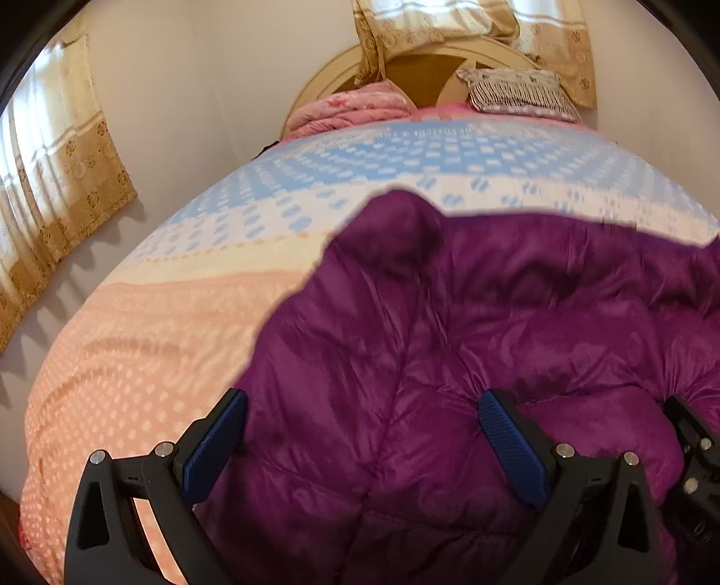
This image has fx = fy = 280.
### Now determine: the bed at (134, 342) or the surface at (349, 85), which is farther from the camera?
the surface at (349, 85)

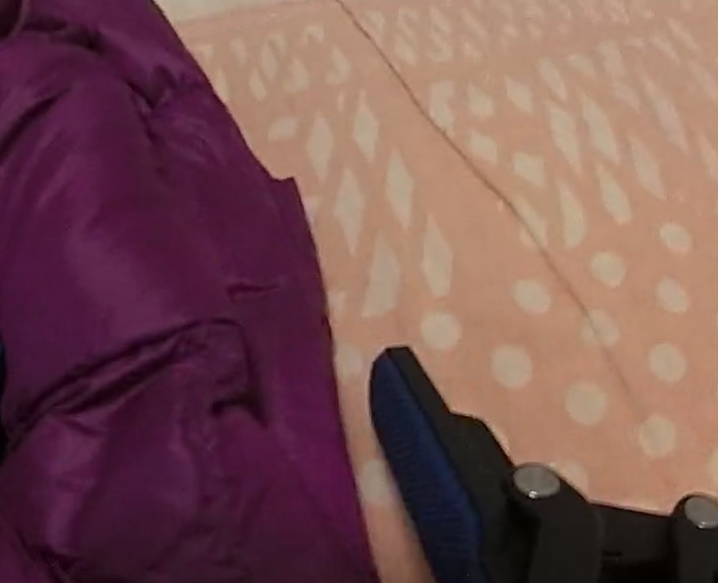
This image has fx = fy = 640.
### Now determine: the surface at (610, 117) or the surface at (565, 414), which is farther from the camera?
the surface at (610, 117)

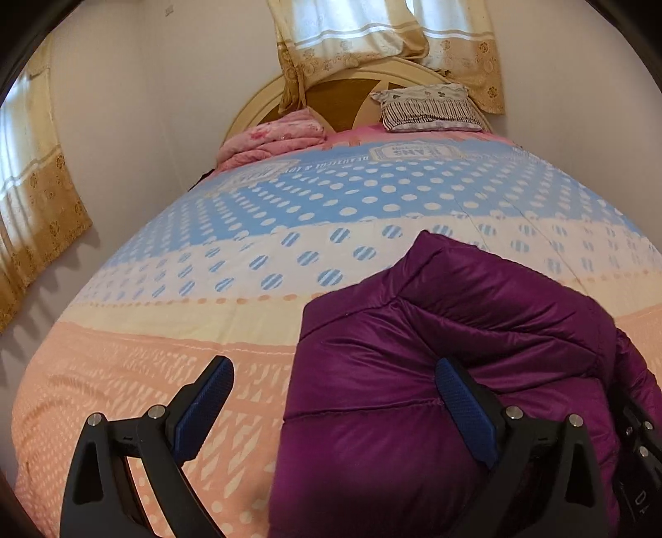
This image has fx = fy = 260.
### Now determine: the surface at (418, 229) or the headboard at (265, 103), which is farther from the camera?
the headboard at (265, 103)

